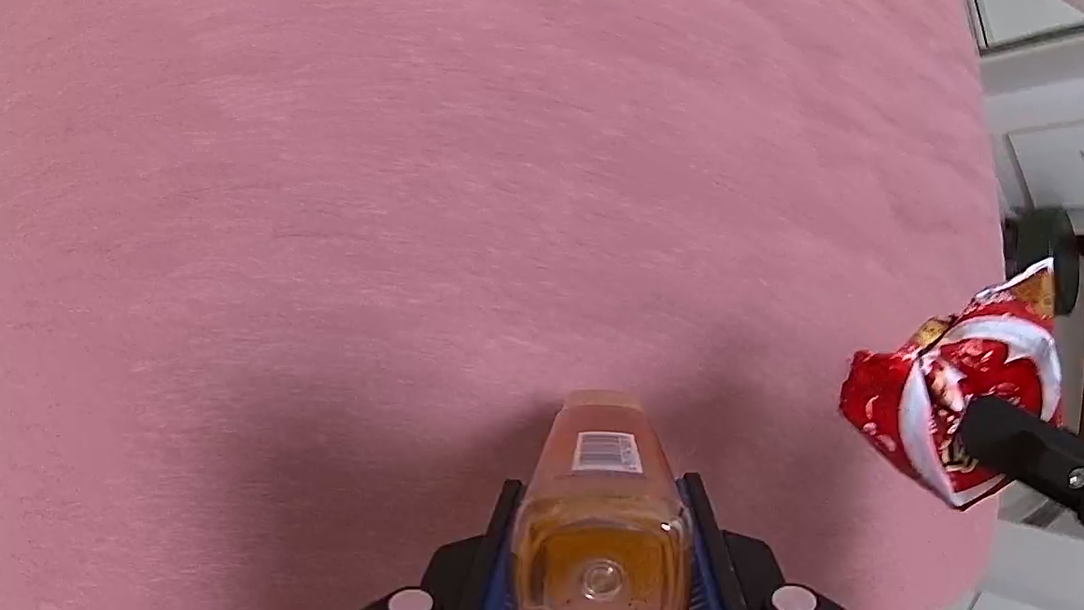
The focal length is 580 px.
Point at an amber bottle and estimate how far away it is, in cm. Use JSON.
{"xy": [599, 553], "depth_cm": 8.6}
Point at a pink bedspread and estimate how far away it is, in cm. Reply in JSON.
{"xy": [366, 103], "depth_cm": 19.5}
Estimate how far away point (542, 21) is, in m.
0.23
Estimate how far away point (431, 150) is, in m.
0.21
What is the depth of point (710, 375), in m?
0.27
